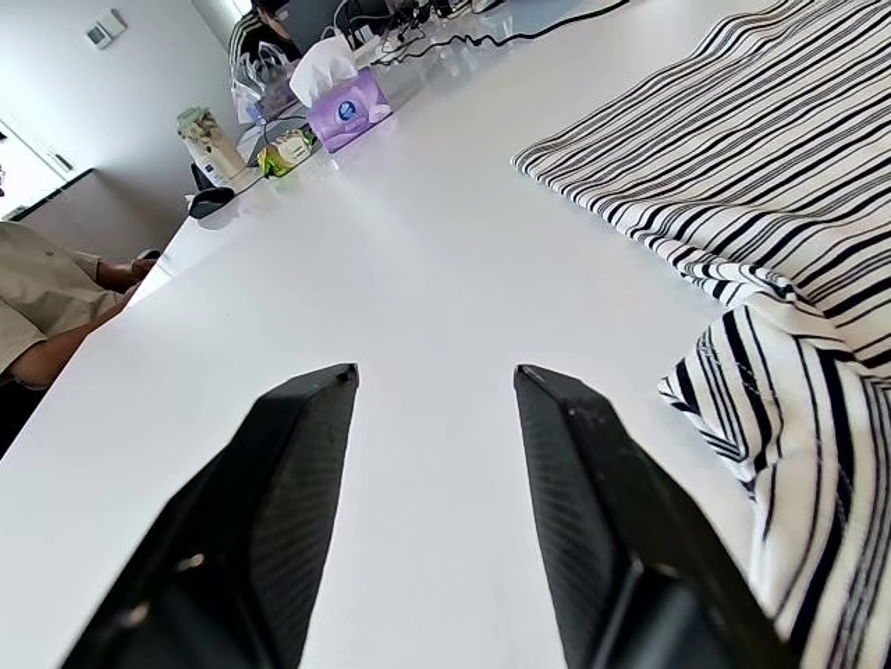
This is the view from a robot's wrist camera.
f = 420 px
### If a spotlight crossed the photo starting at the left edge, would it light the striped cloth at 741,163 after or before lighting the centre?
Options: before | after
after

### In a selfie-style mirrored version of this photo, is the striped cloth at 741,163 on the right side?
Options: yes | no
no

